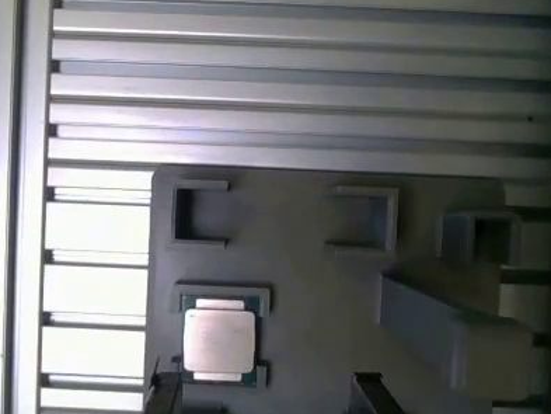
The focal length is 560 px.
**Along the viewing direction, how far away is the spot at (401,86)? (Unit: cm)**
35.3 cm

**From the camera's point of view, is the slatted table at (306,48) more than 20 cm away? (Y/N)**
Y

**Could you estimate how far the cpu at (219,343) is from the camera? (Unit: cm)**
32.4 cm

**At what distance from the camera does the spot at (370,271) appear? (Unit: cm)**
34.7 cm

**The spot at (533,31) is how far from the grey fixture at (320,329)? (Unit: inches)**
8.9 in

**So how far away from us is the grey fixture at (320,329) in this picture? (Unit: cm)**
34.4 cm

